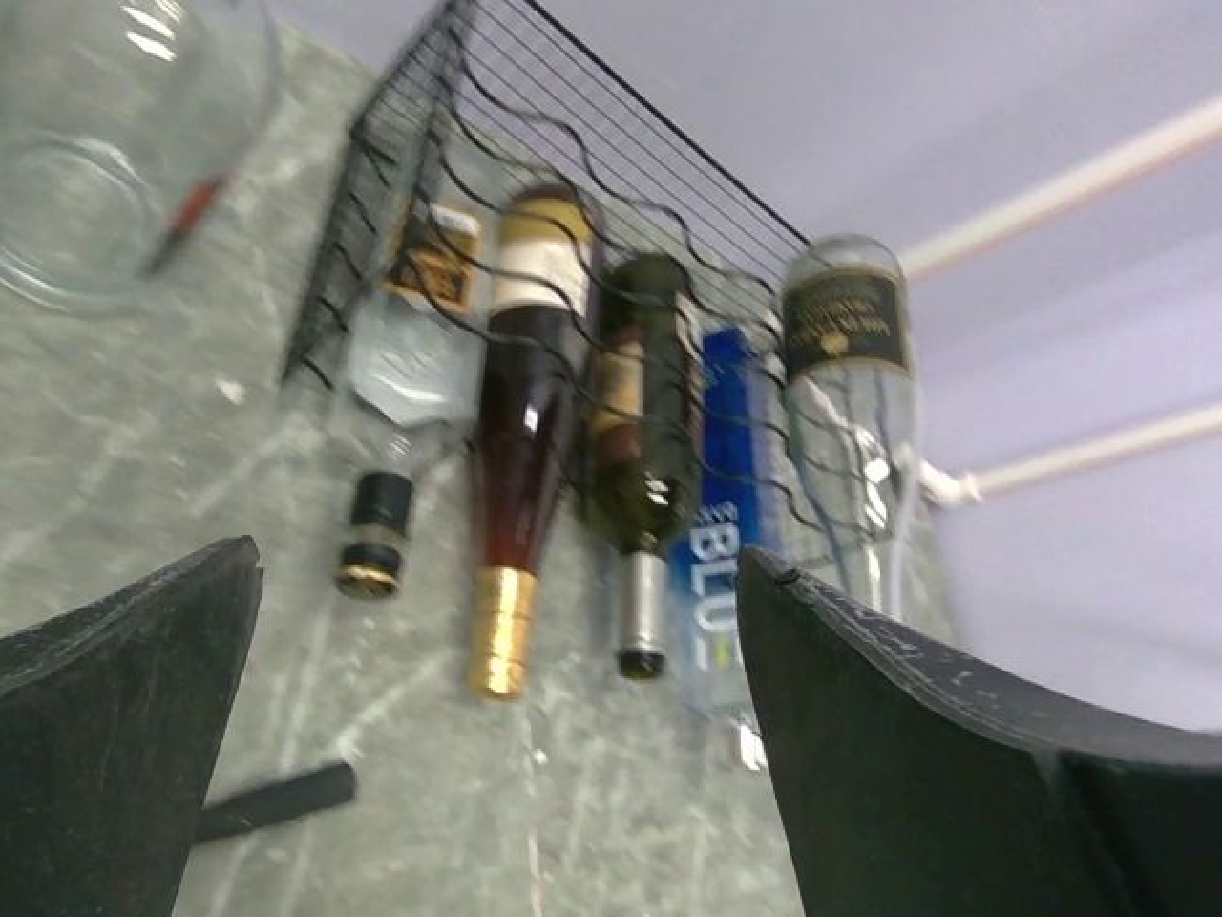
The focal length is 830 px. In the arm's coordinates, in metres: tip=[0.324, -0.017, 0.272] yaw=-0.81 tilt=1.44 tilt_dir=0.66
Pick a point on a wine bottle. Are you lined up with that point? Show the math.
Wine bottle: pixel (848, 348)
Spot straight below the gripper: (103, 751)
Gap right in the picture: about 0.323 m
Gap up in the picture: about 0.255 m
Picture right, in the arm's axes = (cos(yaw), sin(yaw)) = (cos(-0.81), sin(-0.81)) = (0.689, -0.724)
Picture up, in the arm's axes = (-sin(yaw), cos(yaw)) = (0.724, 0.689)
Move = gap right * picture right + gap up * picture up = 0.323 * (0.689, -0.724) + 0.255 * (0.724, 0.689) = (0.407, -0.058) m
Goal = tip + move = (0.324, -0.017) + (0.407, -0.058) = (0.731, -0.075) m
Length of the move = sqrt(0.407^2 + (-0.058)^2) = 0.411 m
Lined up (within 0.02 m)? 0.411 >= 0.02, so no
